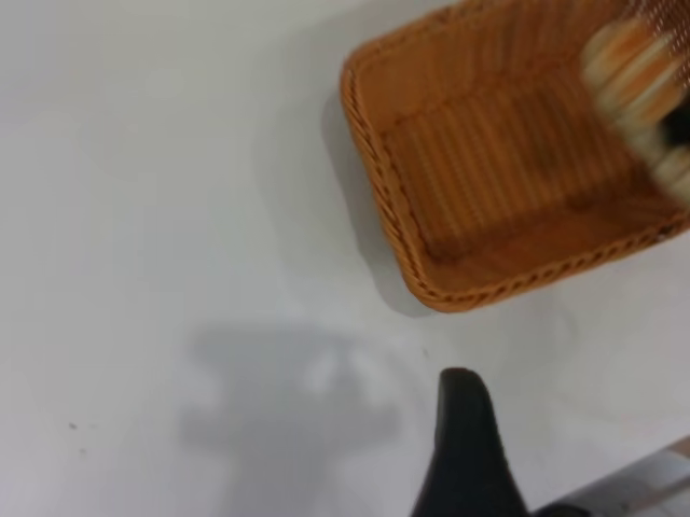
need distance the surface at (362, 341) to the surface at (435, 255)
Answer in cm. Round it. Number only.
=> 9
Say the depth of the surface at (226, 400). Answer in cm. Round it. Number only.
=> 52
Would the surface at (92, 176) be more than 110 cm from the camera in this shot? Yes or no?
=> no
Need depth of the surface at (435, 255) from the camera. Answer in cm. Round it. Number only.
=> 53
